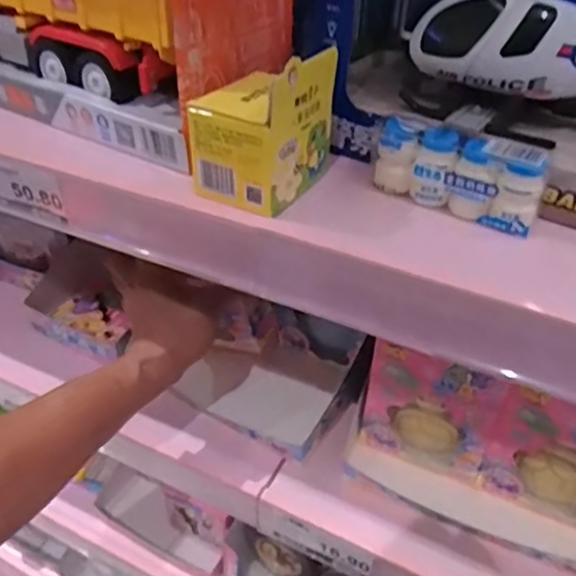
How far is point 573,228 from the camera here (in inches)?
14.91

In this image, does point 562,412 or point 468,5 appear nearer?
point 468,5

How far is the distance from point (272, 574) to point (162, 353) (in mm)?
409

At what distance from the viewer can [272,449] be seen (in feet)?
1.88

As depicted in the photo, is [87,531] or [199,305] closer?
[199,305]

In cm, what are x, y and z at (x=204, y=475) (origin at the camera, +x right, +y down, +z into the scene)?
(-7.5, 16.8, 54.9)

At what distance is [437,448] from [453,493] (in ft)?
0.14

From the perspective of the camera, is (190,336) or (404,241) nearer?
(404,241)

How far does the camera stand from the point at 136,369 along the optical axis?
480mm

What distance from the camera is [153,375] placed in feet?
1.64

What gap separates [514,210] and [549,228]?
0.03 meters

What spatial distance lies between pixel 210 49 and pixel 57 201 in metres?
0.15

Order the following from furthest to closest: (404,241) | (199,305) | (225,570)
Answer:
(225,570) → (199,305) → (404,241)

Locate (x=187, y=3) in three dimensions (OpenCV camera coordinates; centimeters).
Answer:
(-6.0, -16.9, 36.4)

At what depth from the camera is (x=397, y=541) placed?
513mm

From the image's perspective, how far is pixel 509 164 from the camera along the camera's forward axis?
0.35 meters

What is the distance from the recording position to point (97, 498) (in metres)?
0.83

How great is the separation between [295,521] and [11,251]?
20.49 inches

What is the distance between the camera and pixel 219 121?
0.36 metres

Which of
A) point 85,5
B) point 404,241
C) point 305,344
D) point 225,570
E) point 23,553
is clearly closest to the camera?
point 404,241

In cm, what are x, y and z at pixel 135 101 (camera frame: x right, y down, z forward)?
(-11.0, -13.5, 44.3)

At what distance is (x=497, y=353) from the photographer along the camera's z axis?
1.043 ft

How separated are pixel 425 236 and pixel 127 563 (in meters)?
0.64
